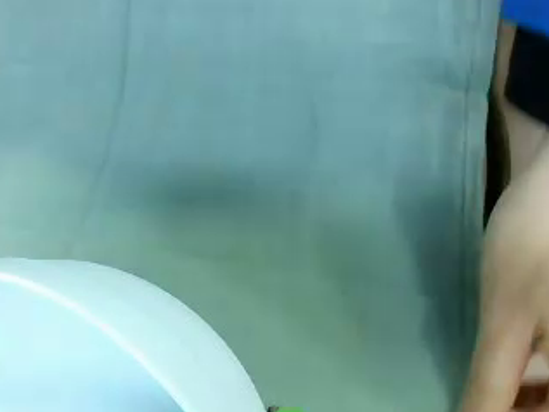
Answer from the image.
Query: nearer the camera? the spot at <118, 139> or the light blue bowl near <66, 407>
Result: light blue bowl near <66, 407>
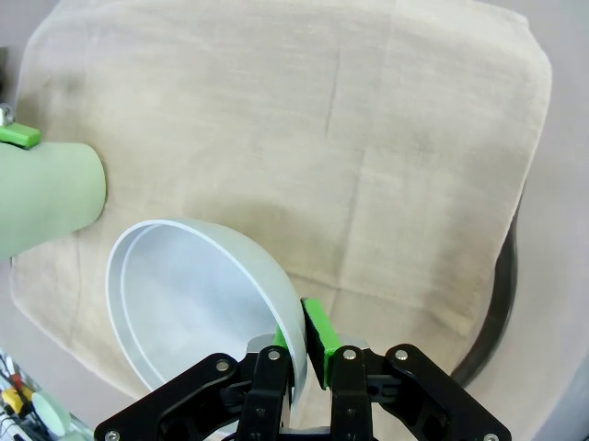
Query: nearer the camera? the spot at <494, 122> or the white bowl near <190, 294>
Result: spot at <494, 122>
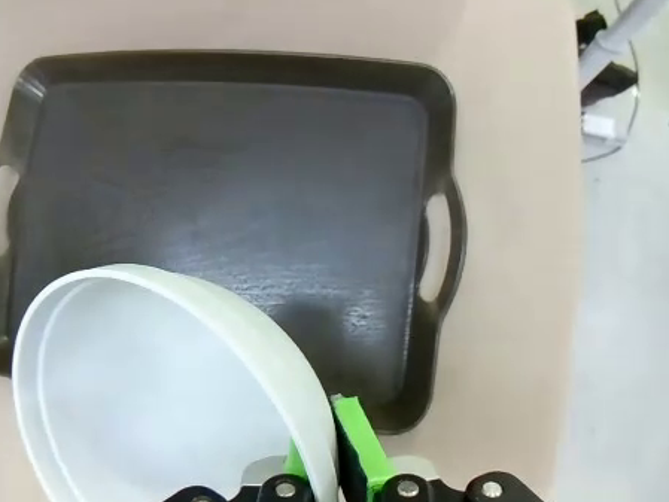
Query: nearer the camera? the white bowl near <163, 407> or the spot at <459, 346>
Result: white bowl near <163, 407>
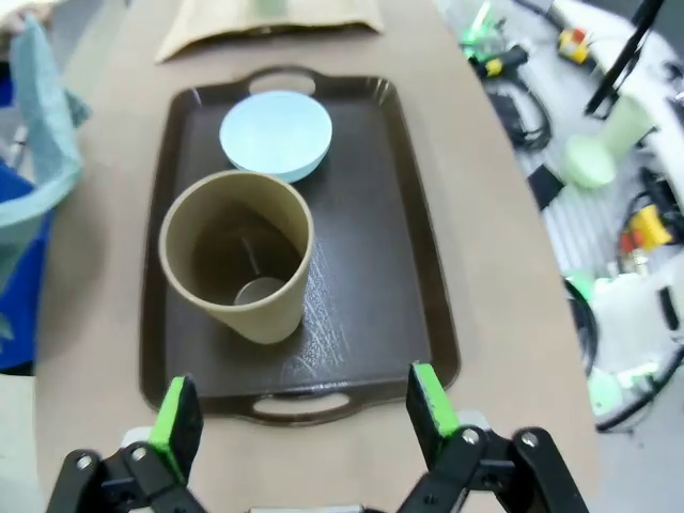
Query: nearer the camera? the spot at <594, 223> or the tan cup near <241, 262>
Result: tan cup near <241, 262>
